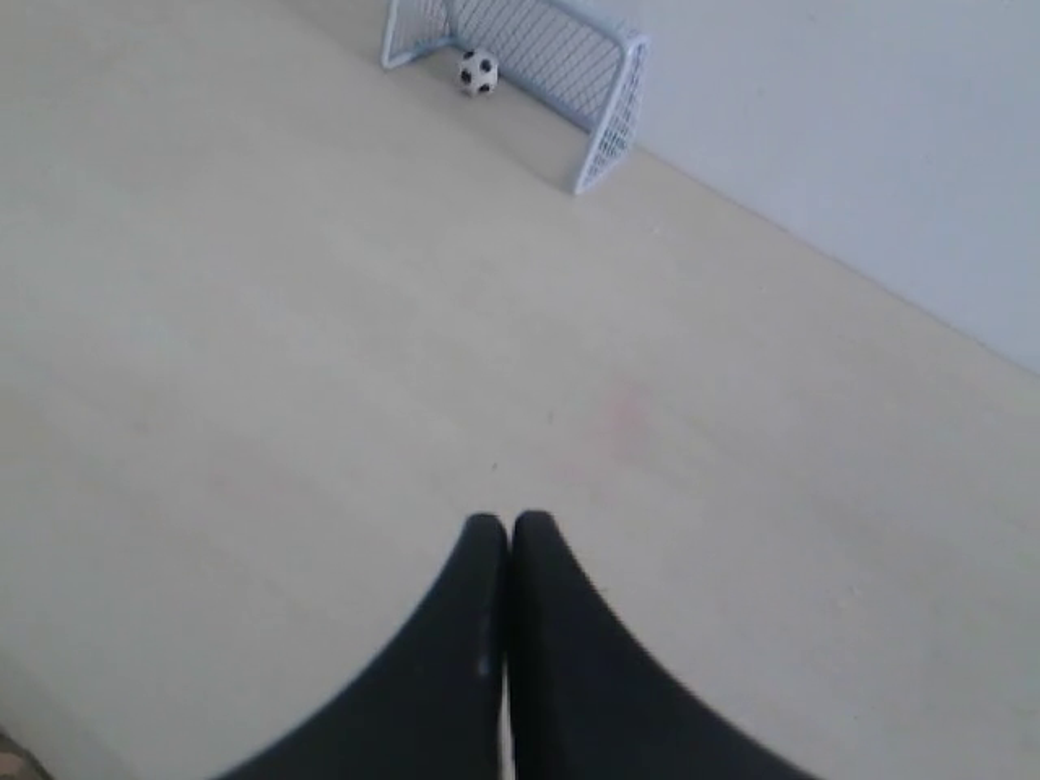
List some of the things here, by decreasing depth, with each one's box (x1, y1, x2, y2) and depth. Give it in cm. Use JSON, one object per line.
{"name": "black and white ball", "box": [458, 49, 499, 96], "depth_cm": 67.2}
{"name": "white toy soccer goal", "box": [382, 0, 648, 193], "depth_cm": 64.5}

